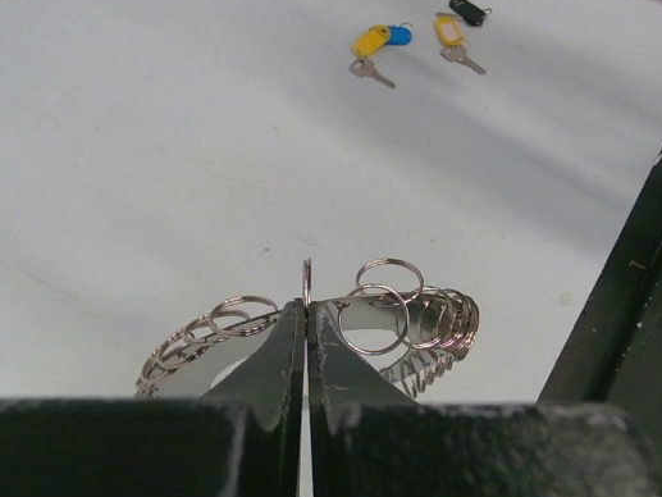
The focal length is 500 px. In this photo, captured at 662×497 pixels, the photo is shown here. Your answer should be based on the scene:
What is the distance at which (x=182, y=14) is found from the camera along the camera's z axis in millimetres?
563

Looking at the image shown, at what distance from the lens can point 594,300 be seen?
433 mm

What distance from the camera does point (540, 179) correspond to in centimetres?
48.5

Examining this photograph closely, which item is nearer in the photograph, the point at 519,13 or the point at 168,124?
the point at 168,124

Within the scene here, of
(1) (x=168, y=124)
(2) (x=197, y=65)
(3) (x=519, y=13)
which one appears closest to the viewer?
(1) (x=168, y=124)

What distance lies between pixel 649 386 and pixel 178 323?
37.5cm

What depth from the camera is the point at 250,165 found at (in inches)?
18.63

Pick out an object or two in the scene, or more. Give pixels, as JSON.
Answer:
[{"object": "keyring", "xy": [423, 318]}]

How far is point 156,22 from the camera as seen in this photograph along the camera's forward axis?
0.555 m

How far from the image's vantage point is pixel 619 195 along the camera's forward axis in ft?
1.585

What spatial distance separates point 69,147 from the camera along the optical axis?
1.551 feet

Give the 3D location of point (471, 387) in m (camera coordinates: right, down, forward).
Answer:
(0.109, 0.108, 0.392)

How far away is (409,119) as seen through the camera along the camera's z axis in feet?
1.668

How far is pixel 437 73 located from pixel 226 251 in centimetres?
29.9

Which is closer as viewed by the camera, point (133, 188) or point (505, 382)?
point (505, 382)

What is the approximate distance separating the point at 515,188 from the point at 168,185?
12.82 inches

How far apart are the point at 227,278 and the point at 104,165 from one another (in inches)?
6.71

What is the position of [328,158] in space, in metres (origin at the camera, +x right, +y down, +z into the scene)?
(-0.003, -0.086, 0.482)
